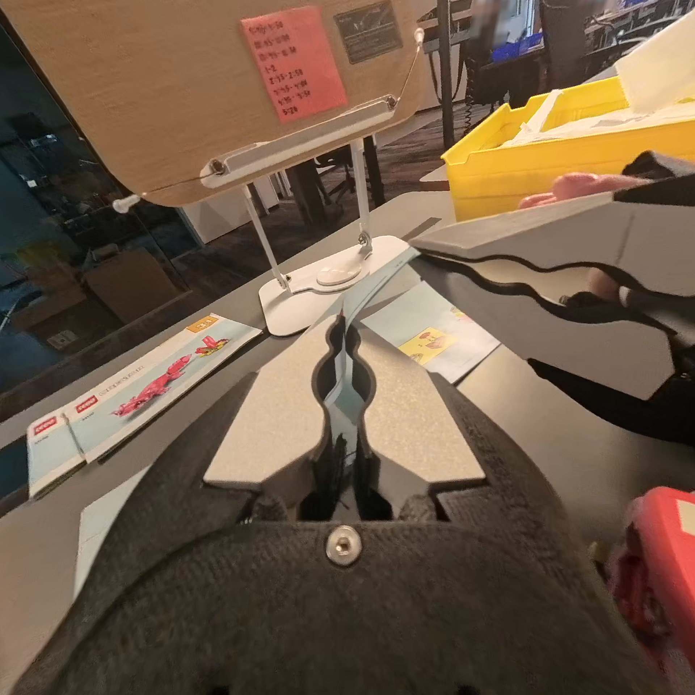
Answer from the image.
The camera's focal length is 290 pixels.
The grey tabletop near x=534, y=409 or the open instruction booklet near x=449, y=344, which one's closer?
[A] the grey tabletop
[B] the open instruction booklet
[A]
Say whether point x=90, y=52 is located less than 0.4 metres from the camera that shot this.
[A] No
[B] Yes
[B]
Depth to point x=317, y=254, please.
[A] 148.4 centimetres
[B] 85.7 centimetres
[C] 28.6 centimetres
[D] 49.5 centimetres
[D]
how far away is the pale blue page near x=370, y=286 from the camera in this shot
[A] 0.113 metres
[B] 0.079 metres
[A]
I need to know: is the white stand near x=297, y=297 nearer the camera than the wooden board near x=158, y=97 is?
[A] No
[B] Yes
[A]
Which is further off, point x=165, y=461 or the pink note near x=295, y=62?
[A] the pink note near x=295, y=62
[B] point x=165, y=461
[A]
